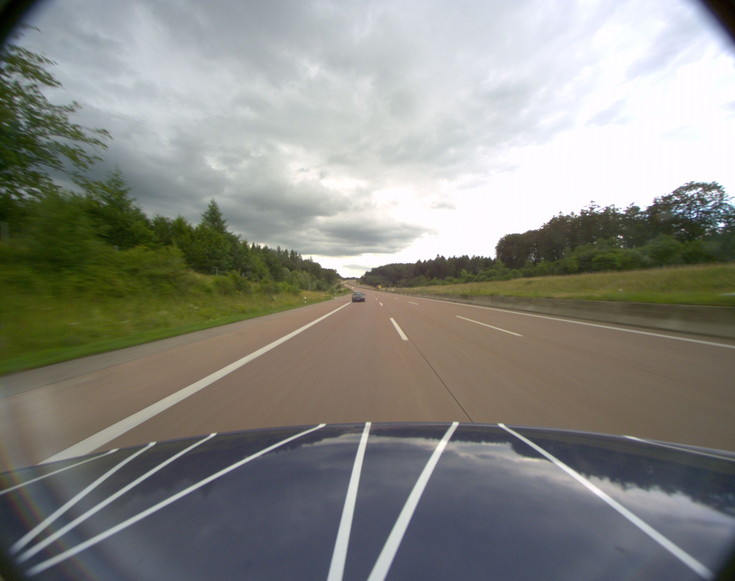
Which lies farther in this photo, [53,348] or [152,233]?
[152,233]

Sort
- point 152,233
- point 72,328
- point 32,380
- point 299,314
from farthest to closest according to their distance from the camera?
point 152,233
point 299,314
point 72,328
point 32,380

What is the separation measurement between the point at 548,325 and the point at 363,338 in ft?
25.5

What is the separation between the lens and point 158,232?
105 feet

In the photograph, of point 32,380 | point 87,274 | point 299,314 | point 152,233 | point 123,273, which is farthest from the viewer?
point 152,233

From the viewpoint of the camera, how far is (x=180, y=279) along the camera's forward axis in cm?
1670

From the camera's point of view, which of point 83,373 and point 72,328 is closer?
point 83,373

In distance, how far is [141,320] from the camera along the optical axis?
12.0 meters

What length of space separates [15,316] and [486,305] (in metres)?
24.5

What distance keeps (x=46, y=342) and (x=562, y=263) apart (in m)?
94.3

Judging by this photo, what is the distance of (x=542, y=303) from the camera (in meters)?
14.2

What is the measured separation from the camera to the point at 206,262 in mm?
33258

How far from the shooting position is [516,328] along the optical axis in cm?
1010

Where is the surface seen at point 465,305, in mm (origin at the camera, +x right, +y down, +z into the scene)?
(8370, 1098, 22479)

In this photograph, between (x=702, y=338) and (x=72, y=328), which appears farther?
(x=72, y=328)

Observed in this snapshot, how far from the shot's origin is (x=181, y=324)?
13.2 meters

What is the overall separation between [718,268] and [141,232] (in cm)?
6147

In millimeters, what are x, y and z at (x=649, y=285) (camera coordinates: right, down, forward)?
(33462, -959, 30782)

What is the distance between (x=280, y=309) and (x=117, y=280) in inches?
426

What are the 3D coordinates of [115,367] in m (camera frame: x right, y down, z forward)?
(-6.04, 1.77, 6.16)

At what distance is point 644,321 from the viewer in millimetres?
8695

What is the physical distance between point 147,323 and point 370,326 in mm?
10203

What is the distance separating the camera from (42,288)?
1016 centimetres
